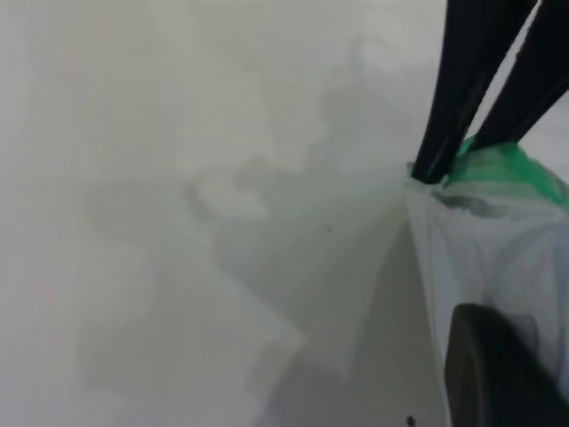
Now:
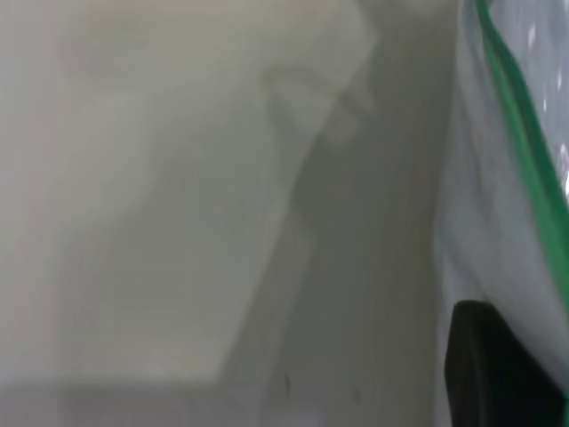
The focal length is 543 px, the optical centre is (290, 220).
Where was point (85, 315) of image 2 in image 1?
out of view
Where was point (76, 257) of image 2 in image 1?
out of view
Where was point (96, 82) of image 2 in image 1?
out of view
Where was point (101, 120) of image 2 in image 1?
out of view
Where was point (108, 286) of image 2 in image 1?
out of view
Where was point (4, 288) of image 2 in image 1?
out of view
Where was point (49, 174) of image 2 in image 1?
out of view
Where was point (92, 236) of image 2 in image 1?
out of view
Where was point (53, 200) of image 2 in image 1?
out of view
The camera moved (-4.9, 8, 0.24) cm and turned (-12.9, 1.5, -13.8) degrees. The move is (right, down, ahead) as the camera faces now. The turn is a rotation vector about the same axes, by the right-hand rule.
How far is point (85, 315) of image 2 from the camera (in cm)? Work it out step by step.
Same point in image 1: out of view, so can't triangulate
Depth by eye ~ 20.7 cm
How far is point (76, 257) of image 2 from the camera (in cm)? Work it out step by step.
Same point in image 1: out of view, so can't triangulate
Depth by eye ~ 21.3 cm
